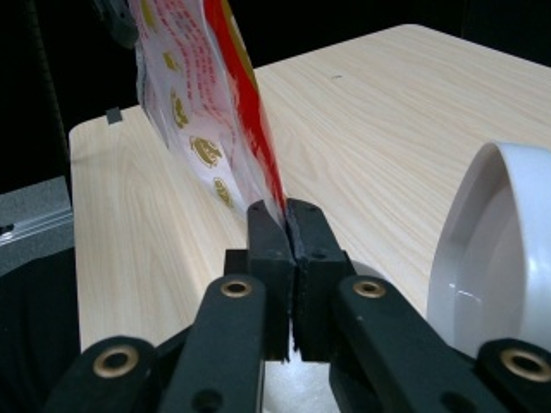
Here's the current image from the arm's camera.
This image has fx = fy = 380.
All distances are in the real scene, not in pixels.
Operator: How distant is the spot at (362,47) from the spot at (136,329)? Answer in a sentence.
Robot: I get 0.539 m.
Operator: How distant is the spot at (130,231) from the spot at (23,243)? Answer in a sentence.
Robot: I get 1.135 m.
Operator: How distant is the spot at (257,288) from the spot at (510,85)? Answer in a sentence.
Robot: I get 0.520 m.
Operator: Say the depth of the spot at (136,329). Tell me briefly.
Robot: Around 0.269 m.
